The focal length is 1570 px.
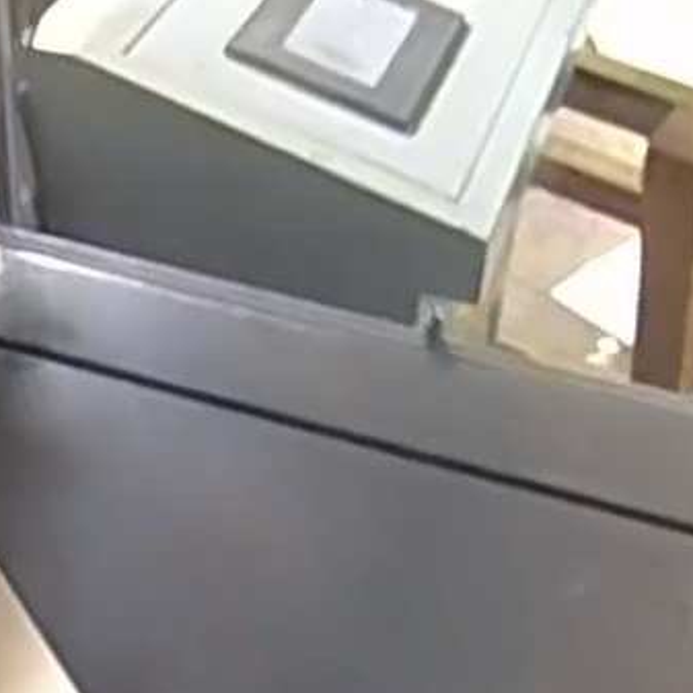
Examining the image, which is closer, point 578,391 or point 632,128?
point 578,391

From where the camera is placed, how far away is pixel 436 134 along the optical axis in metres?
1.328

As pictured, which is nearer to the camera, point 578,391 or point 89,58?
point 578,391

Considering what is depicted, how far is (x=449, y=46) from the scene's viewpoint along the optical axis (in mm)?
1445

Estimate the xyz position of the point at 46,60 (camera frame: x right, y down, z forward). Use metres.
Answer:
(-0.241, -0.230, 1.253)

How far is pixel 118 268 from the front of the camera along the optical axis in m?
1.030

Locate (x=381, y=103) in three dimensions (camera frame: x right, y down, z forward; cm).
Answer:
(2.9, -20.5, 134.1)

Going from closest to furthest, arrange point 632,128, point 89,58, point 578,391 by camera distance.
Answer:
point 578,391
point 89,58
point 632,128

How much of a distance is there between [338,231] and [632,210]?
0.721 metres

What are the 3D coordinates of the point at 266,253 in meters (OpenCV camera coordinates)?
(-0.067, -0.077, 1.304)

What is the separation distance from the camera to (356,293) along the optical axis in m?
1.295

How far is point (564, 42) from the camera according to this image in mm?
1554

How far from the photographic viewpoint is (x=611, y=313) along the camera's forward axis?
2.540 metres

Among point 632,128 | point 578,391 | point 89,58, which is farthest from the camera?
point 632,128

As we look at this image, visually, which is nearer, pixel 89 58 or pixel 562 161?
pixel 89 58

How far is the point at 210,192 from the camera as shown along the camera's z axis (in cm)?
129.1

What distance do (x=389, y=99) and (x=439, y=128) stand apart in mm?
52

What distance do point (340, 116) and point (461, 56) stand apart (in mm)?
180

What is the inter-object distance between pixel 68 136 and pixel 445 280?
0.330 m

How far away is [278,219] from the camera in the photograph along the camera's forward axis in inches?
50.69

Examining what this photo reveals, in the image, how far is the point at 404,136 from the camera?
131.8 cm

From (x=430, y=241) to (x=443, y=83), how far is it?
0.203 metres

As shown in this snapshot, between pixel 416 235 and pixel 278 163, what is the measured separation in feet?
0.410
